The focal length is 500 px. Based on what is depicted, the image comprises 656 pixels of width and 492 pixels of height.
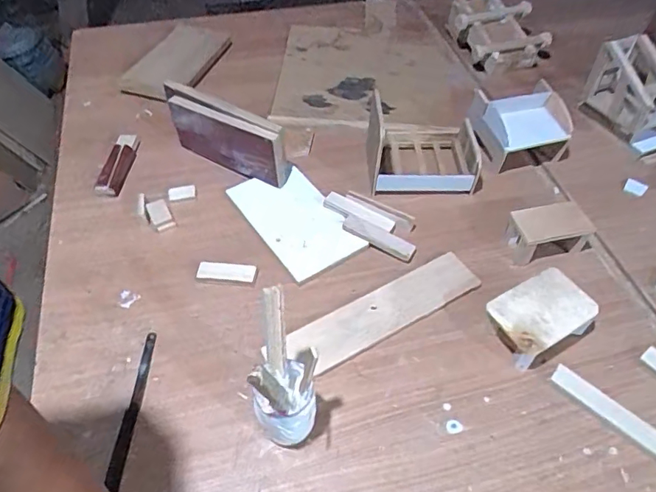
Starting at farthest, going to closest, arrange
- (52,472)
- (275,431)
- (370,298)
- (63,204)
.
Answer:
(63,204)
(370,298)
(275,431)
(52,472)

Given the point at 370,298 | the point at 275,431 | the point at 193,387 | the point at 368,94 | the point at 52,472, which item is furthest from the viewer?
the point at 368,94

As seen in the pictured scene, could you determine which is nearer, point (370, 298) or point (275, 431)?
point (275, 431)

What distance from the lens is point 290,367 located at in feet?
1.724

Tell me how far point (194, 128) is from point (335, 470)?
0.535 meters

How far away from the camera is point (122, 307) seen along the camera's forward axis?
26.20 inches

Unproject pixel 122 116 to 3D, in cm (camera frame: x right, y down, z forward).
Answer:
(-36.3, -22.9, 89.1)

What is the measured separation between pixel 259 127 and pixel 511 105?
424 millimetres

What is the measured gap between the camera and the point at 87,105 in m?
0.887

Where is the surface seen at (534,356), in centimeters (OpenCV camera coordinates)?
(25.6, 13.8, 62.5)

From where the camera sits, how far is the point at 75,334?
0.637m

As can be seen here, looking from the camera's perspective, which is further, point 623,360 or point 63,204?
point 63,204

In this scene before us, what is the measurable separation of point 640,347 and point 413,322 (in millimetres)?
292

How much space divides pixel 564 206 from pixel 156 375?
59.7 cm

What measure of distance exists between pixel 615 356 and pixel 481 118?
16.31 inches

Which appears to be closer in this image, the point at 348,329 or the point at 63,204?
the point at 348,329

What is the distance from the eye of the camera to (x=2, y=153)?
163.0 cm

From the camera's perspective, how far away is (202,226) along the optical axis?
751 mm

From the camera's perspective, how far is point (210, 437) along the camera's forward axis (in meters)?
0.563

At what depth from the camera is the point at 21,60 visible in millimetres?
1828

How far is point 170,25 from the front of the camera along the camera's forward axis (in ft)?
3.477

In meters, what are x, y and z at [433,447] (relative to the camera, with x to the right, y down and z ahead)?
(0.117, 0.225, 0.563)

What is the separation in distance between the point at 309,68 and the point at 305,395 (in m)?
0.679
